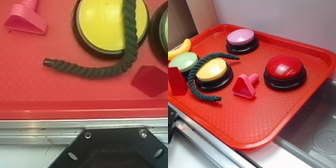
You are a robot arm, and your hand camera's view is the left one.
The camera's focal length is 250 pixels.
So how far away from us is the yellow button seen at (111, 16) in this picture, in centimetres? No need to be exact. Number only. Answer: 25
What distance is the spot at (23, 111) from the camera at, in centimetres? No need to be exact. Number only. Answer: 28
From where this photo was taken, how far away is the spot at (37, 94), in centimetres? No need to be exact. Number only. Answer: 29
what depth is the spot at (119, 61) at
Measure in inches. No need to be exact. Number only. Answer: 11
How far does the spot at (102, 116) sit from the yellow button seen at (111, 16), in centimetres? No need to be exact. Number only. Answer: 11
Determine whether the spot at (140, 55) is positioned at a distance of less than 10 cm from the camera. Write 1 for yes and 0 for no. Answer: 0
